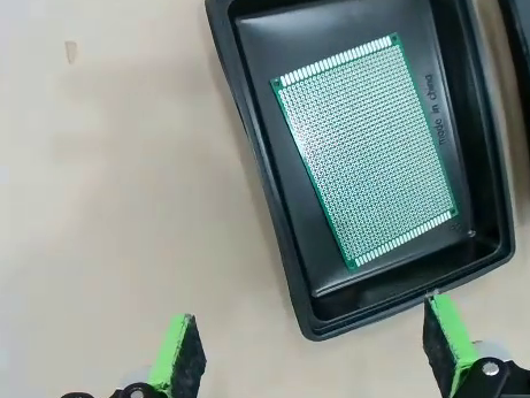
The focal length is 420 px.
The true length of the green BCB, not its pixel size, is 4.6 inches.
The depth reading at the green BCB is 9.2 inches.
